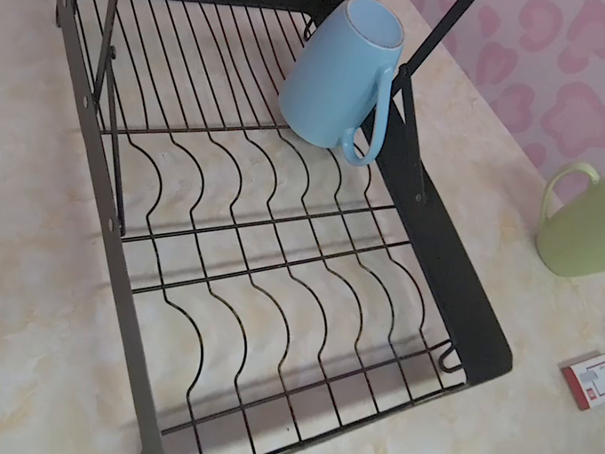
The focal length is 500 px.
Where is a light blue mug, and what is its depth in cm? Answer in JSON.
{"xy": [339, 75], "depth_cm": 41.7}
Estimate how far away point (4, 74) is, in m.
0.412
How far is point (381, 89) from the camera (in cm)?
41.3
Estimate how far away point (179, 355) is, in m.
0.351
